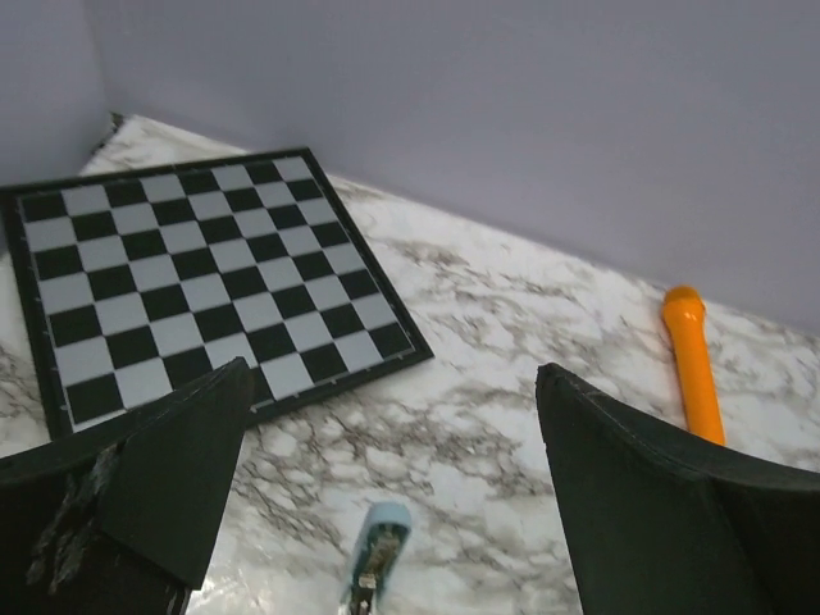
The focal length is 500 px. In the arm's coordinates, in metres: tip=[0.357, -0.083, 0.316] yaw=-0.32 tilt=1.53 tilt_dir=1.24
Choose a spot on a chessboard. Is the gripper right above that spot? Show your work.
Chessboard: at (160, 274)
Going straight down, the gripper lands at: (297, 570)
Gap right in the image ≈ -0.161 m
Gap up in the image ≈ 0.235 m
Image right, in the arm's axes = (cos(yaw), sin(yaw)) = (cos(-0.32), sin(-0.32)) = (0.949, -0.315)
Image up, in the arm's axes = (-sin(yaw), cos(yaw)) = (0.315, 0.949)
Move = gap right * image right + gap up * image up = -0.161 * (0.949, -0.315) + 0.235 * (0.315, 0.949) = (-0.079, 0.274) m
Goal = tip + move = (0.357, -0.083) + (-0.079, 0.274) = (0.278, 0.191) m
Length of the move = sqrt((-0.079)^2 + 0.274^2) = 0.285 m
Lined up (within 0.02 m)? 0.285 >= 0.02, so no
